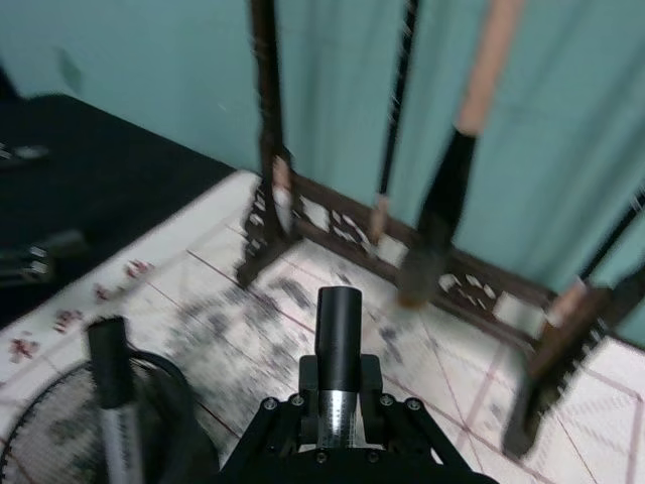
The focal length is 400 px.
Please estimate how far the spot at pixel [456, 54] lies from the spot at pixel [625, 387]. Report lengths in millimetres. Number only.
285

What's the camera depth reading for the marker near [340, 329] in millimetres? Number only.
163

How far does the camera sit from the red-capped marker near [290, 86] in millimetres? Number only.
Not in view.

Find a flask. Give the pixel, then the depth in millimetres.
No flask visible.

